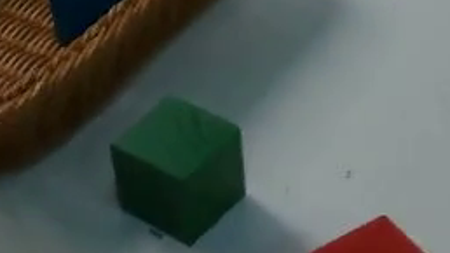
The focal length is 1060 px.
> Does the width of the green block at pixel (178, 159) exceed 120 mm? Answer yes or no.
No.
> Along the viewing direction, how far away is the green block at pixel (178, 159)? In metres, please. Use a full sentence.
Measured from the camera, the green block at pixel (178, 159) is 0.530 m away.
